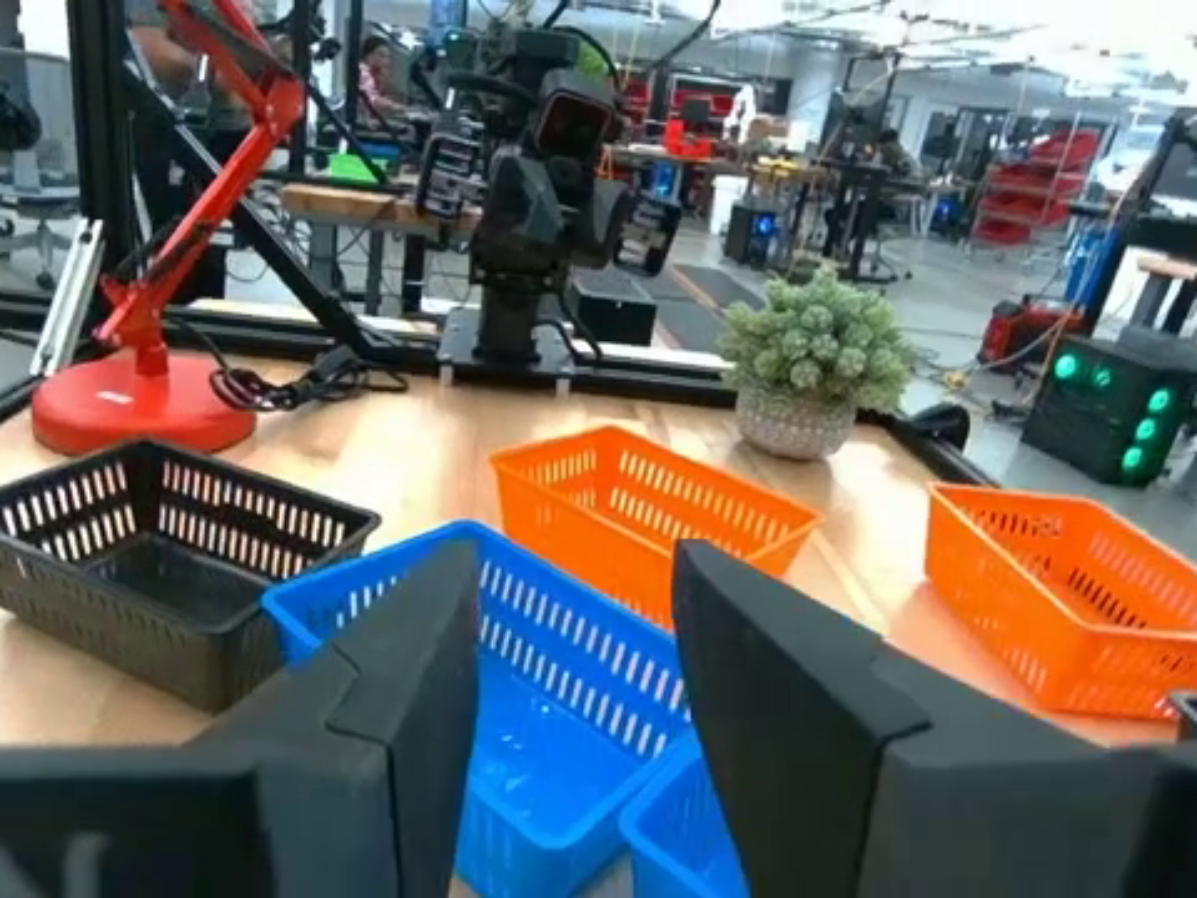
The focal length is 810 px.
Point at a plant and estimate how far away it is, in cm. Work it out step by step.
Location: (814, 347)
Edge pixels: (730, 318), (912, 350)
Size in pixels = sqrt((912 - 730)^2 + (350 - 318)^2) = 185 px
True size ≈ 14.1 cm
Distance from the camera = focal length * true size / size in pixels = 810 * 14.1 / 185 = 61.7 cm
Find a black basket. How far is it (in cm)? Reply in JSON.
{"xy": [138, 545], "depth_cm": 44.3}
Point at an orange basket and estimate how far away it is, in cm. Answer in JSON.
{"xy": [1078, 577], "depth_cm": 48.4}
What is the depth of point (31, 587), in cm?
35.2
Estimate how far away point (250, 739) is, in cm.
5.8
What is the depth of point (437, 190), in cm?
56.4
